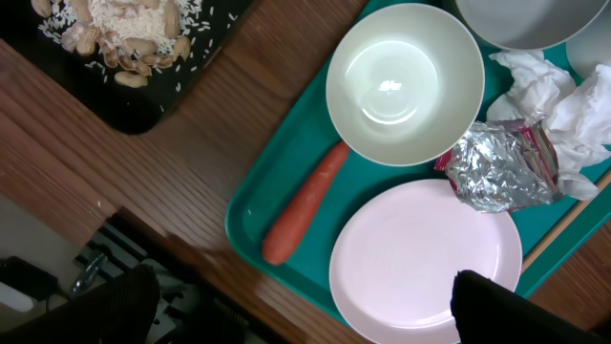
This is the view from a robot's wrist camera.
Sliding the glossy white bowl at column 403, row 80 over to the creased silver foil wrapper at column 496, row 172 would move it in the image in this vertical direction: down.
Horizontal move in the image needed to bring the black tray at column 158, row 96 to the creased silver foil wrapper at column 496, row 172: right.
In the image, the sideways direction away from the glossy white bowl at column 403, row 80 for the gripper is left.
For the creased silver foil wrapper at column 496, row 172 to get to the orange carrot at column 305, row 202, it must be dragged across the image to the left.
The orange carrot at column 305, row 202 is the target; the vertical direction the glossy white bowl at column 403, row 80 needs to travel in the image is down.
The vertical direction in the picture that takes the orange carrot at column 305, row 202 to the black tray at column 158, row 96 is up.
